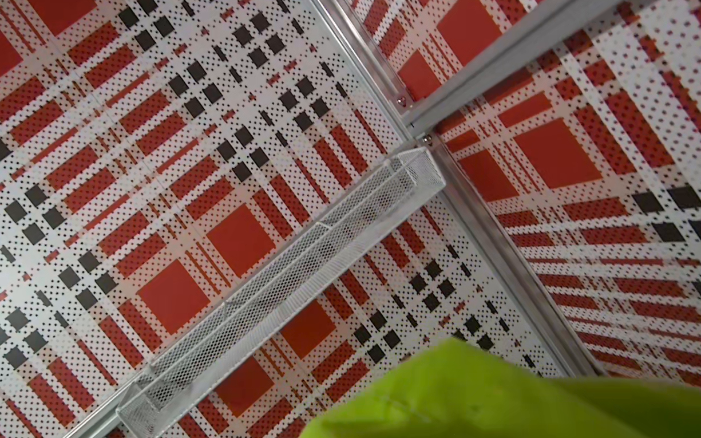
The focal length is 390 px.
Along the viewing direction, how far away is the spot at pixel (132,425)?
About 387 millimetres.
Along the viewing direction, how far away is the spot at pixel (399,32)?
About 497 millimetres.
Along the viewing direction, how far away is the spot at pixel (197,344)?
About 468 millimetres.
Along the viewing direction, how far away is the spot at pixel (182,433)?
About 485 millimetres.
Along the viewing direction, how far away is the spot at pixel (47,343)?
About 450 millimetres.
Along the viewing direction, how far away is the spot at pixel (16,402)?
About 436 millimetres.
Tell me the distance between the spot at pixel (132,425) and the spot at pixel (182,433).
About 115 millimetres.
